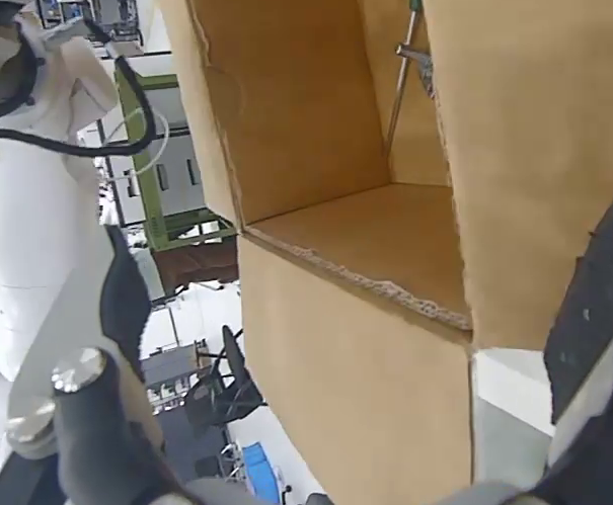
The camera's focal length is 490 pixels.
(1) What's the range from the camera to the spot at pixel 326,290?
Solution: 264 mm
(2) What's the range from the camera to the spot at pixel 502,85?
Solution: 119 mm
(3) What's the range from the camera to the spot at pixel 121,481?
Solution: 71 mm
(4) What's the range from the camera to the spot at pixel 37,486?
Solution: 82 mm
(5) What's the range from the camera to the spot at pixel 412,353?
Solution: 195 mm
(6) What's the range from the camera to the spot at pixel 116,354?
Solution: 92 mm
